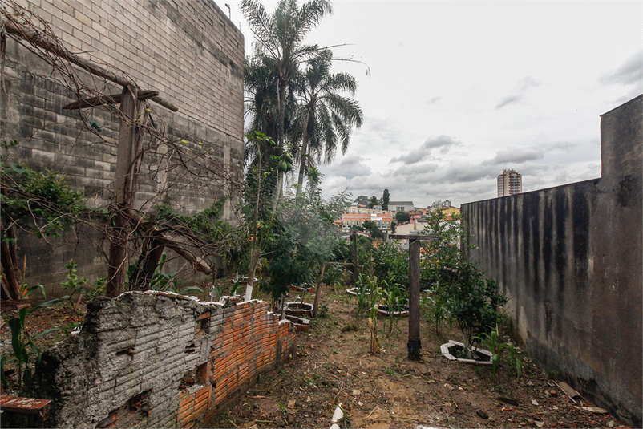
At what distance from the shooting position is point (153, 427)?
213cm

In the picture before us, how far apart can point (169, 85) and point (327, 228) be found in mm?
4807

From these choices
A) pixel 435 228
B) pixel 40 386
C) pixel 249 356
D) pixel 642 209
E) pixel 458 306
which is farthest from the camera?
pixel 435 228

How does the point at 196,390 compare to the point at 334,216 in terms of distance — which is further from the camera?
the point at 334,216

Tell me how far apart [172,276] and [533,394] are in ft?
13.9

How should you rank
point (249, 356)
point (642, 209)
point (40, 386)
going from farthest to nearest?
point (249, 356)
point (642, 209)
point (40, 386)

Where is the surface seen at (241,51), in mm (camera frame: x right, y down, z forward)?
(-2446, -4991, 9133)

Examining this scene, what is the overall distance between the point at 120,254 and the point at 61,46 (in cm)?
155

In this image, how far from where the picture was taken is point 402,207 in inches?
2483

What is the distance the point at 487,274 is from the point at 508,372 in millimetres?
2516

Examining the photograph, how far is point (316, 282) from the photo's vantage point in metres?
5.30

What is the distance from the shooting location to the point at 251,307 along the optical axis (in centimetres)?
326

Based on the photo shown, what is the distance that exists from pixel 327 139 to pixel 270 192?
325 inches

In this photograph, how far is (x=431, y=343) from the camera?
16.1ft

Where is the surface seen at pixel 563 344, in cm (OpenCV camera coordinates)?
(271, 146, 334)

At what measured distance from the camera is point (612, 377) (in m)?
2.64

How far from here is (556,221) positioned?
348 centimetres

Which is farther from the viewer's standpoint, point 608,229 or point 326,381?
point 326,381

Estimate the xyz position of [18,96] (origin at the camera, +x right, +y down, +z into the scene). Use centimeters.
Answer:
(-399, -155, 392)

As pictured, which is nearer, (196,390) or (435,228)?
(196,390)

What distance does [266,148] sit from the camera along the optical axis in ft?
37.1

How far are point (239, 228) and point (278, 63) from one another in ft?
31.0

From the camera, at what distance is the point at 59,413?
162 cm
